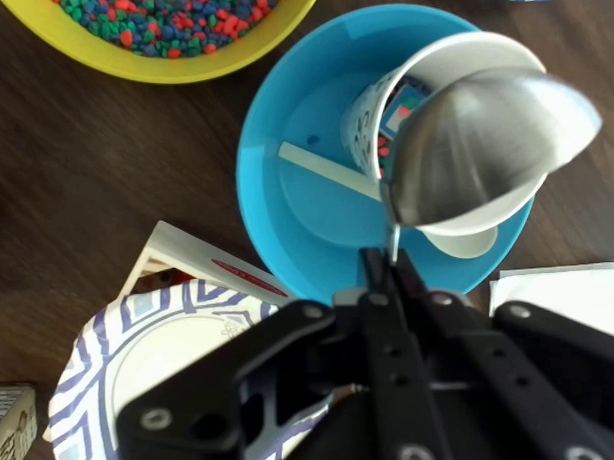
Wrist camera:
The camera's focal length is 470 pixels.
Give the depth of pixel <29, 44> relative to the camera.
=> Somewhere near 27.1 cm.
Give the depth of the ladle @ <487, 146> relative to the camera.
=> Somewhere near 13.0 cm.
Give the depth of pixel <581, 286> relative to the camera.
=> Somewhere near 36.8 cm.
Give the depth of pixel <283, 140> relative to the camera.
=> Somewhere near 30.3 cm.
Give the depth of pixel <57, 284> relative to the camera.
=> Somewhere near 30.8 cm.
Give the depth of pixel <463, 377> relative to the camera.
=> Somewhere near 10.2 cm.
